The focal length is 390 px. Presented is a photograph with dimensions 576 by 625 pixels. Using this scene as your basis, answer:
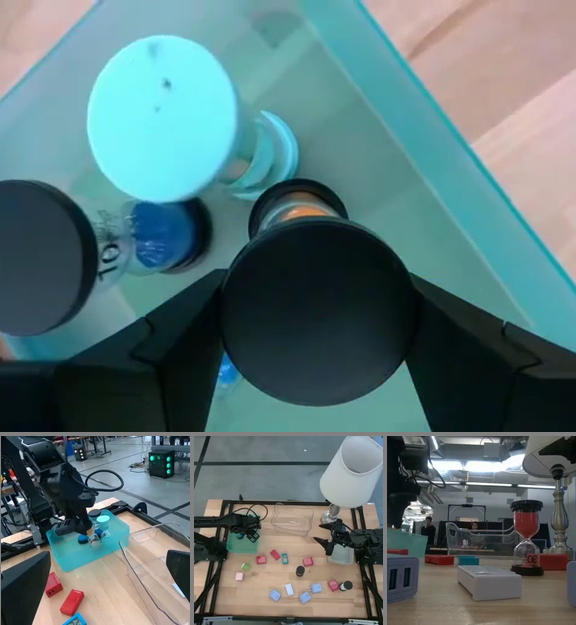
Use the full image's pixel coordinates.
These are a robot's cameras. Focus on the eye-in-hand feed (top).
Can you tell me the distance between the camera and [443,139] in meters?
0.182

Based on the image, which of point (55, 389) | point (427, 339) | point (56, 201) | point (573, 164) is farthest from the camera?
point (573, 164)

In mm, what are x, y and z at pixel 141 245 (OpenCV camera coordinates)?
(-63, 13, 164)

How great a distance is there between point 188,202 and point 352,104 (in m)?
0.094

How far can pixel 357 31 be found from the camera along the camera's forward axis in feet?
0.612

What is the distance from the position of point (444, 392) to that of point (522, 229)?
127 mm

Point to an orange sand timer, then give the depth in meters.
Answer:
(308, 294), 0.090 meters

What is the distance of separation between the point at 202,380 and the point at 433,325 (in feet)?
0.164

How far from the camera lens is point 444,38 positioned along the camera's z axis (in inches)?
7.10

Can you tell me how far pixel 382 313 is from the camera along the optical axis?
0.298ft

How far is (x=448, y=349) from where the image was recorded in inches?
3.06

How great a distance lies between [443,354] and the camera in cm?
7.9

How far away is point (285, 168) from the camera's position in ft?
0.594

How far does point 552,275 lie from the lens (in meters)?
0.176

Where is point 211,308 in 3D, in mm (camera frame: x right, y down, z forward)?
(-17, 20, 84)

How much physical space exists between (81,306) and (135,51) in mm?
74

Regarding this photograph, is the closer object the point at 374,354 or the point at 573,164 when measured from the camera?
the point at 374,354

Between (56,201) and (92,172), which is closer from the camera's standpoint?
(56,201)
